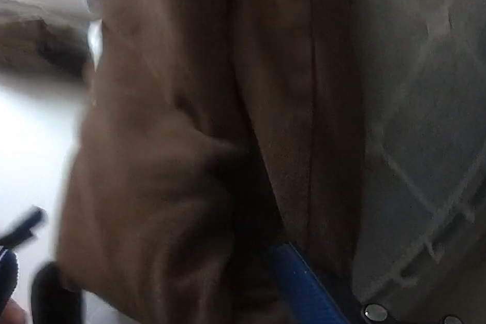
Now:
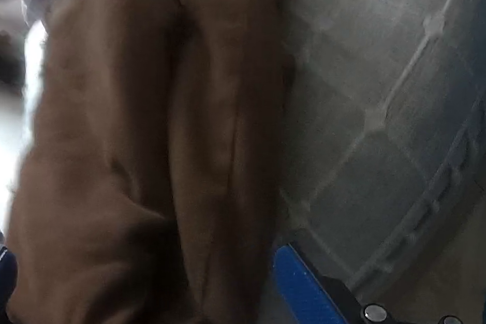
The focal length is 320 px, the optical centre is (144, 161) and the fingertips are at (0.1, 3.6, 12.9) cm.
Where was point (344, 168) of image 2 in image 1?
[415, 81]
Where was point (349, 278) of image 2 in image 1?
[430, 218]
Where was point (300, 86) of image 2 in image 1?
[355, 9]
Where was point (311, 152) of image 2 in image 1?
[377, 72]
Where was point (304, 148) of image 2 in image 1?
[367, 71]
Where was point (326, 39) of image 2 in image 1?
out of view
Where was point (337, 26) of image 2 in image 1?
out of view
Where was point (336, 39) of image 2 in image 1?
out of view
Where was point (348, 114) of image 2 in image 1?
[408, 27]
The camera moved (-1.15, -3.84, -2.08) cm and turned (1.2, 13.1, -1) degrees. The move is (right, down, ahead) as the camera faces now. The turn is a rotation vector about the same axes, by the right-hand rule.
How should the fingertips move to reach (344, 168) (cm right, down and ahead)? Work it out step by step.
Same point in image 1: (415, 81)
Lens distortion: too large to triangulate
Depth by eye ~ 16.0 cm
Right of the camera ~ 11.7 cm
Down from the camera ~ 0.4 cm
Offset = (right, down, depth) - fingertips = (11.7, 0.4, 16.0) - (0.1, 3.6, 12.9) = (11.6, -3.2, 3.1) cm
If I closed now, would that point be between the fingertips? no
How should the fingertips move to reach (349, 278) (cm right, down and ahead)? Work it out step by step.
Same point in image 1: (430, 218)
Lens distortion: too large to triangulate
Depth by eye ~ 14.1 cm
Right of the camera ~ 11.3 cm
Down from the camera ~ 6.4 cm
Offset = (right, down, depth) - fingertips = (11.3, 6.4, 14.1) - (0.1, 3.6, 12.9) = (11.2, 2.8, 1.2) cm
If I closed now, would that point be between the fingertips? no
